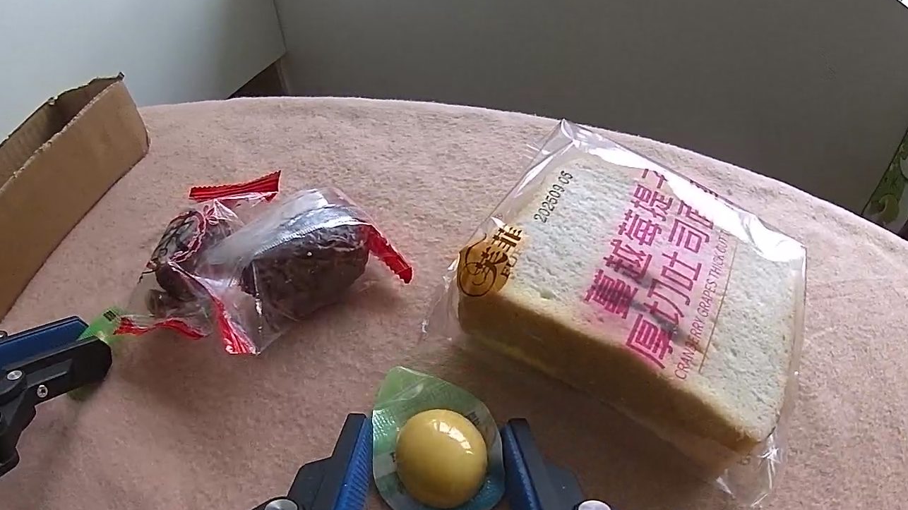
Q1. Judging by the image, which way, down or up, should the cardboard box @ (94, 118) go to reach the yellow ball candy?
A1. down

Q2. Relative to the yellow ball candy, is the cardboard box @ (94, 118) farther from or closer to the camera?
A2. farther

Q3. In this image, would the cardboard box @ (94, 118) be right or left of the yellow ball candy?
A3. left

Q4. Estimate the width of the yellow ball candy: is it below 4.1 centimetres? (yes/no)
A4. Yes

